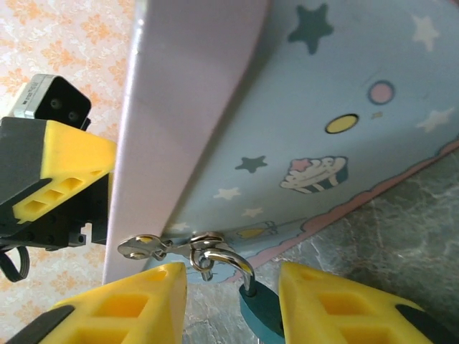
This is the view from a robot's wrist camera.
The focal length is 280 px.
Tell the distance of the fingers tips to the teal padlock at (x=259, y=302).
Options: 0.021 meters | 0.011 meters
0.021 meters
